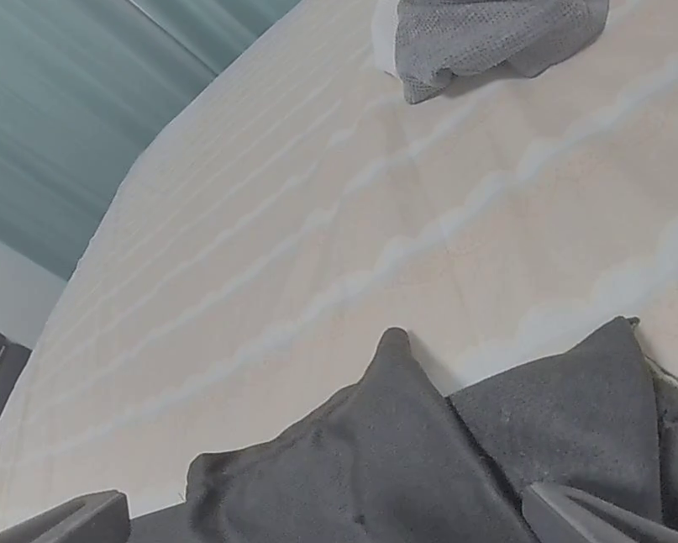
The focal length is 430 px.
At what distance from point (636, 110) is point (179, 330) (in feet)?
1.11

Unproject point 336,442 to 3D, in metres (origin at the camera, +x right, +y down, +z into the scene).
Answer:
(-0.001, 0.069, 0.168)

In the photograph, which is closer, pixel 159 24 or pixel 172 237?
pixel 172 237

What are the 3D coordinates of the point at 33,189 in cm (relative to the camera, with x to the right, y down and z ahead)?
(-154.5, -42.3, 189.3)

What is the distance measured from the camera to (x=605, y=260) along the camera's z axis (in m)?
0.14

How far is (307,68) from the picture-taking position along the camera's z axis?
540 mm

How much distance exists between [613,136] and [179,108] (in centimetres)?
172.3

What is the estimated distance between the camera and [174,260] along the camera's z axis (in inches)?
17.71

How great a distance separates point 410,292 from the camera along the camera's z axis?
0.20 meters

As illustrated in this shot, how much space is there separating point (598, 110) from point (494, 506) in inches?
6.77

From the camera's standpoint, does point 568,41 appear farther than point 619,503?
Yes

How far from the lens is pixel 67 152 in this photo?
1752 millimetres

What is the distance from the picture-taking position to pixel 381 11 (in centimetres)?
33.0

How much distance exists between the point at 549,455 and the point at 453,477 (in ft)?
0.11

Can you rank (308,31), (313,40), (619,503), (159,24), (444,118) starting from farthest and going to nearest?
(159,24) > (308,31) > (313,40) > (444,118) > (619,503)

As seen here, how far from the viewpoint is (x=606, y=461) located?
98 millimetres

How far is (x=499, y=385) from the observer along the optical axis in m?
0.13

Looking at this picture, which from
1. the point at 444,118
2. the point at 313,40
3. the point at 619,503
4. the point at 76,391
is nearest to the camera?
the point at 619,503

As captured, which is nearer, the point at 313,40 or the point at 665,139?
the point at 665,139

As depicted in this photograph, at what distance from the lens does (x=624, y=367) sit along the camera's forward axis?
111 mm

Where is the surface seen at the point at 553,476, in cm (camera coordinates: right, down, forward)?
(5.9, 5.5, 10.6)

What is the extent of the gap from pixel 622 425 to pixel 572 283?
0.191 feet

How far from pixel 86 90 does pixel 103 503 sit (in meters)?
1.92
